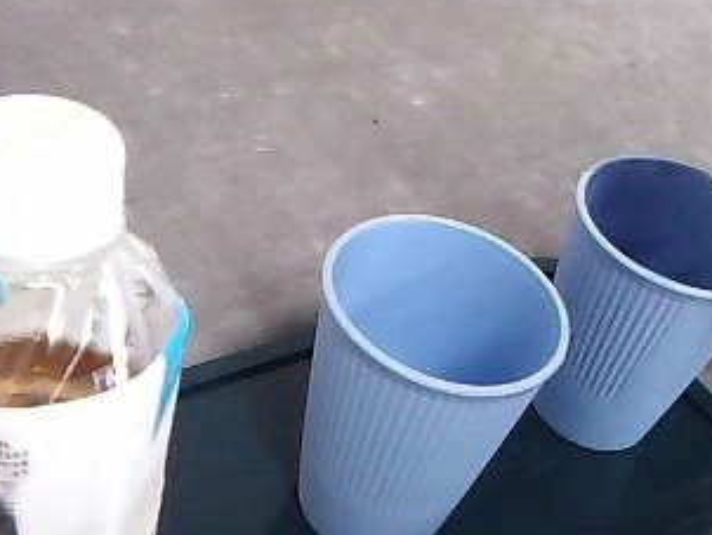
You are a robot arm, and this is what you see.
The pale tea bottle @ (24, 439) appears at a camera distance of 21 centimeters.
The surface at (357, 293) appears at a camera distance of 37 centimeters.
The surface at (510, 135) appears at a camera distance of 64 centimeters.
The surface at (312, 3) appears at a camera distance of 70 centimeters.
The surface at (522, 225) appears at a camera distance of 58 centimeters.
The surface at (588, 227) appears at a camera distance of 40 centimeters.
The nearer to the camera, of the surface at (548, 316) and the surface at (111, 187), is the surface at (111, 187).
